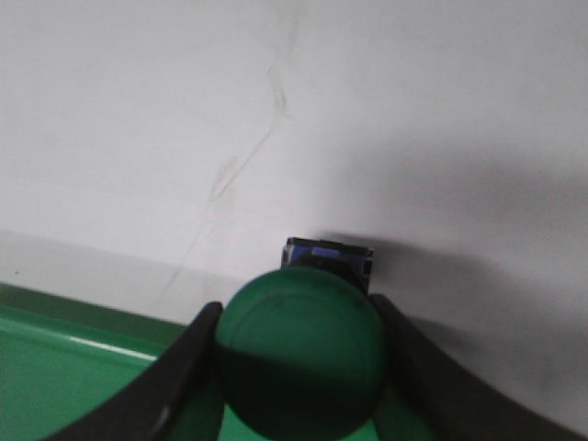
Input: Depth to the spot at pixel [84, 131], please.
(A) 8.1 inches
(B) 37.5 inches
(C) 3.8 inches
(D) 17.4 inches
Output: A
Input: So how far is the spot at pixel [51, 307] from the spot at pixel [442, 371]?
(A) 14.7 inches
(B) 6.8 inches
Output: B
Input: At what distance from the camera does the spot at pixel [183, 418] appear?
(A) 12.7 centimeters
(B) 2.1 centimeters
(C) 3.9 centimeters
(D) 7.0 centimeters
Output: D
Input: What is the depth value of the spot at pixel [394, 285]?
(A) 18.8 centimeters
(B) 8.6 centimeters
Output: A
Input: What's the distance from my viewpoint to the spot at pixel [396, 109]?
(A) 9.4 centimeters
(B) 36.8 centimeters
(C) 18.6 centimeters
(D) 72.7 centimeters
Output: C
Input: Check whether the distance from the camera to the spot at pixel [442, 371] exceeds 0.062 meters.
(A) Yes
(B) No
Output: A
